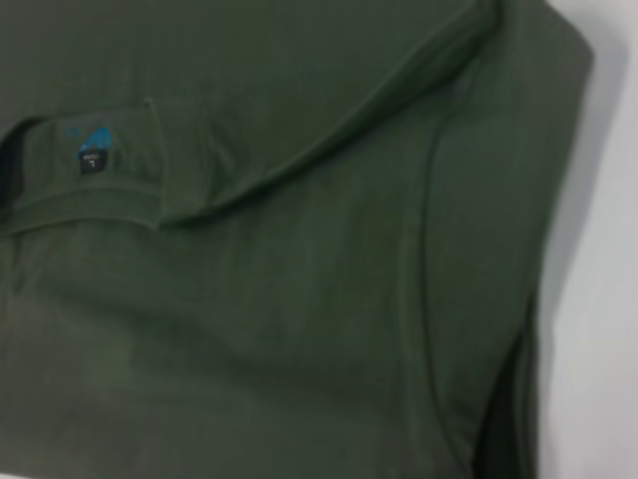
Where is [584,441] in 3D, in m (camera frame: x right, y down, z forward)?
(0.092, 0.071, 0.216)

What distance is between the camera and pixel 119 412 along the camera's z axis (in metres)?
0.302

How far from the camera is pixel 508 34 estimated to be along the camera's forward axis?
0.277 meters

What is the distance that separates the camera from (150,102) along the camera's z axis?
0.340 meters

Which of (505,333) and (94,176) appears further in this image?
(94,176)

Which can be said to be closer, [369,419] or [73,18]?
[369,419]

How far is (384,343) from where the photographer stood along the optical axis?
0.841 feet

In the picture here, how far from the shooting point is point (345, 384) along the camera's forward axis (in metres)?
0.257

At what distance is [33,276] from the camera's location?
0.358 meters

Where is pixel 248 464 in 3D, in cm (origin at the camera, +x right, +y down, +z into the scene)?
(-3.3, 9.6, 26.2)

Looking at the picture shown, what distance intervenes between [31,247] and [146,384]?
129mm

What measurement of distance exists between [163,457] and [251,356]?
6.1 centimetres

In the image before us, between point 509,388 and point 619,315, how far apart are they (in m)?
0.048

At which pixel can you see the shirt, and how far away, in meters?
(300, 280), 0.284 meters

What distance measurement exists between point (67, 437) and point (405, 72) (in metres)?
0.246

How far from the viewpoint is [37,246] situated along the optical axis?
1.199 ft

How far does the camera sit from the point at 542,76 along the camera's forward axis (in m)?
0.266
